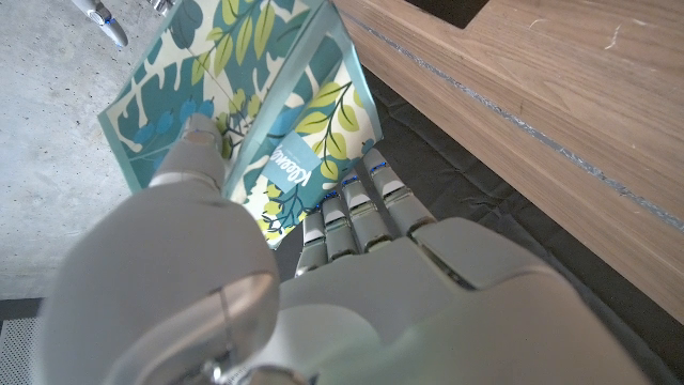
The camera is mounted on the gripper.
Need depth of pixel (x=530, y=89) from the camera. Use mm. 269 millimetres
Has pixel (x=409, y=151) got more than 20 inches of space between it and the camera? yes
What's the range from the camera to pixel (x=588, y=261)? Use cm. 45.8 centimetres
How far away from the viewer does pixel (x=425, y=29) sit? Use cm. 35.5 centimetres
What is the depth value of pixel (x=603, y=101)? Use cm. 20.8 centimetres
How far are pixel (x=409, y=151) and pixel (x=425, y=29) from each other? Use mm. 367 millimetres
